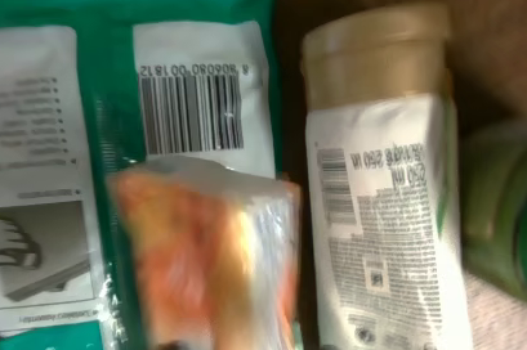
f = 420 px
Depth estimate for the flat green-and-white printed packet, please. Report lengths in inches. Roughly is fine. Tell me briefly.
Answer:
Looks like 6 inches.
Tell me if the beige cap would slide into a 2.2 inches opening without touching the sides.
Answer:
Yes
